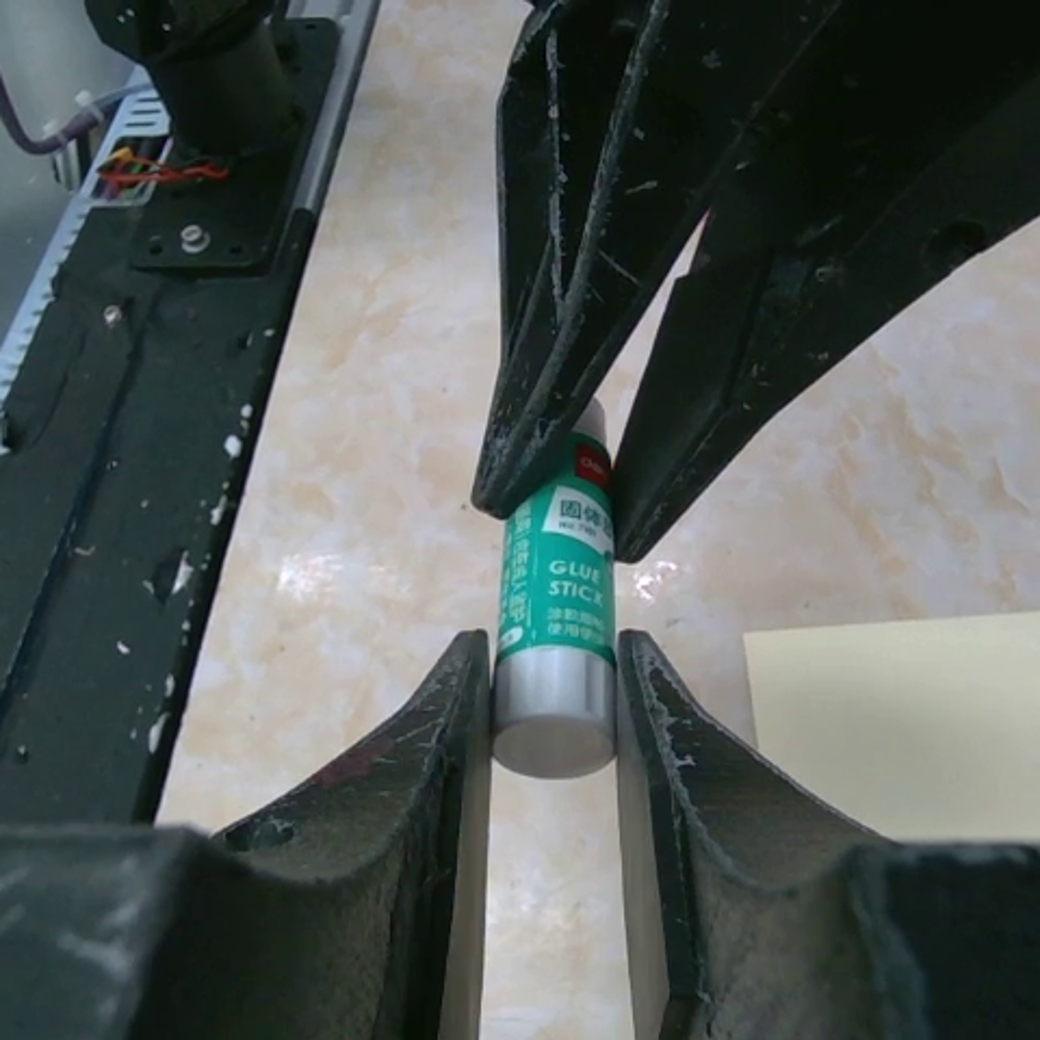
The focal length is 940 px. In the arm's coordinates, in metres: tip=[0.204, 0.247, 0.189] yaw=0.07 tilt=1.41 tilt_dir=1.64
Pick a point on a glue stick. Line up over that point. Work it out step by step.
Glue stick: at (555, 661)
Spot straight below the gripper: (560, 655)
Error right in the picture ~ 0.001 m
Error up in the picture ~ -0.006 m
Picture right, in the arm's axes = (cos(yaw), sin(yaw)) = (cos(0.07), sin(0.07)) = (0.998, 0.070)
Picture up, in the arm's axes = (-sin(yaw), cos(yaw)) = (-0.070, 0.998)
Move = error right * picture right + error up * picture up = 0.001 * (0.998, 0.070) + (-0.006) * (-0.070, 0.998) = (0.001, -0.006) m
Target = tip + move = (0.204, 0.247) + (0.001, -0.006) = (0.205, 0.241) m
Length of the move = sqrt(0.001**2 + (-0.006)**2) = 0.006 m
Lined up already (within 0.02 m)? 0.006 < 0.02, so yes
